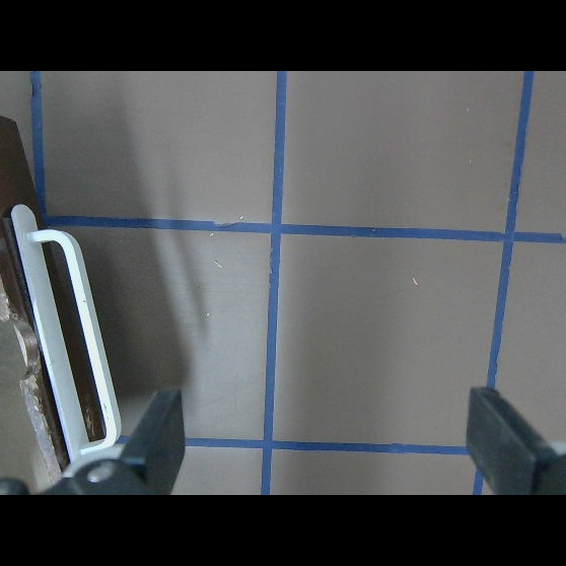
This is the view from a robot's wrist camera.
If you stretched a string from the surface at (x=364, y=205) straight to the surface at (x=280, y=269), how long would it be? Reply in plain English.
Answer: A string stretched from the surface at (x=364, y=205) to the surface at (x=280, y=269) would measure 4.2 inches.
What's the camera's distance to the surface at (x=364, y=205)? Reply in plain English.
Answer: In camera coordinates, the surface at (x=364, y=205) has a depth of 18.6 inches.
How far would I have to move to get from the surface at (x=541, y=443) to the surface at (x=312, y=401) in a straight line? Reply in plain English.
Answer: A string stretched from the surface at (x=541, y=443) to the surface at (x=312, y=401) would measure 16.1 inches.
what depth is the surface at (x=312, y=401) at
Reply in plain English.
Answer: The distance from the camera to the surface at (x=312, y=401) is 20.1 inches.
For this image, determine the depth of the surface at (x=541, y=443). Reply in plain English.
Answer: The surface at (x=541, y=443) appears at a camera distance of 4.4 inches.
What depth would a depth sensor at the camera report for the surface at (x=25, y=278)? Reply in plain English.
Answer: Seen from the camera, the surface at (x=25, y=278) lies at a depth of 13.9 inches.
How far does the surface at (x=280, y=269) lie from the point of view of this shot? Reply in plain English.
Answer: The picture puts the surface at (x=280, y=269) at a depth of 19.1 inches.
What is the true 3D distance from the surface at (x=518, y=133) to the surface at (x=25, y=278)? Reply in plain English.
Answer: The straight-line distance between the surface at (x=518, y=133) and the surface at (x=25, y=278) is 17.9 inches.
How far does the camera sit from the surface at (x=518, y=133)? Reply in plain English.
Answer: From the viewpoint of this photo, the surface at (x=518, y=133) is 18.1 inches away.
